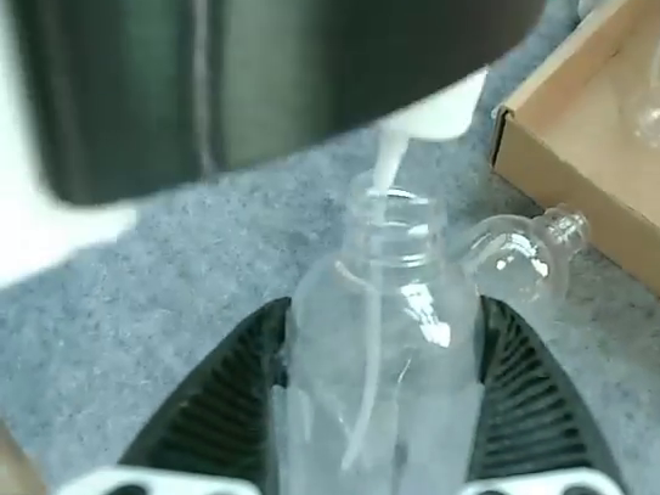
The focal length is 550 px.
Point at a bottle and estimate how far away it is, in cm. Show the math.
Location: (384, 332)
Edge pixels: (288, 338), (481, 338)
Apparent size = 481 − 288 = 193 px
Physical size ≈ 4.1 cm
Distance from the camera = focal length × physical size ÷ apparent size = 550 × 4.1 ÷ 193 = 11.7 cm
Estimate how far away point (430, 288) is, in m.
0.118
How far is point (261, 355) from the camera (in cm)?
10.5
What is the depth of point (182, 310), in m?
0.224
